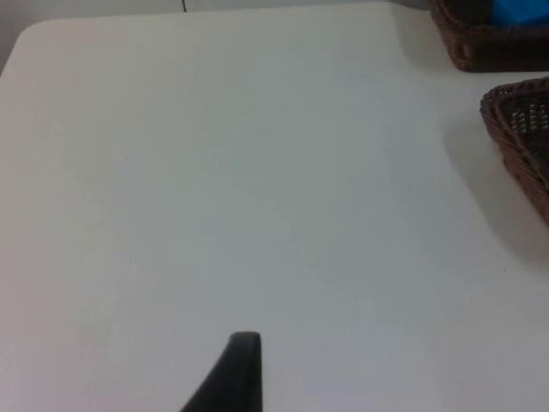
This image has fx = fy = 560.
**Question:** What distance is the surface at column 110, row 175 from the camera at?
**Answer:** 56 cm

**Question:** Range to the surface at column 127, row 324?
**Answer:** 45 cm

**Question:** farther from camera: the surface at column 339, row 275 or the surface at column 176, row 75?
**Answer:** the surface at column 176, row 75

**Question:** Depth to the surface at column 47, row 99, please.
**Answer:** 64 cm

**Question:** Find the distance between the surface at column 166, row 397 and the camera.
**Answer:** 40 cm

